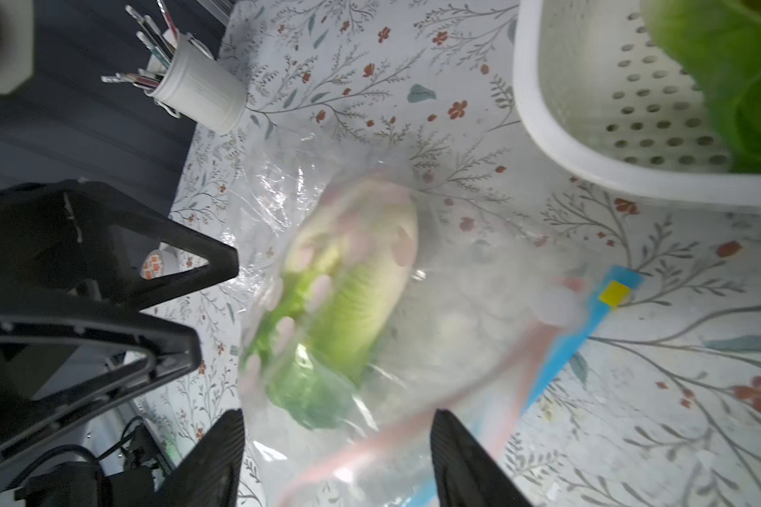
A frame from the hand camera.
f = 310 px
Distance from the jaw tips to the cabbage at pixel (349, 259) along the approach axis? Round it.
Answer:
11 centimetres.
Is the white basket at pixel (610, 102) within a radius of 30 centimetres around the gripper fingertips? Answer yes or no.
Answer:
Yes.
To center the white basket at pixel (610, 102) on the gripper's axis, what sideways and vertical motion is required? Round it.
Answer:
18 centimetres to the right; 8 centimetres up.
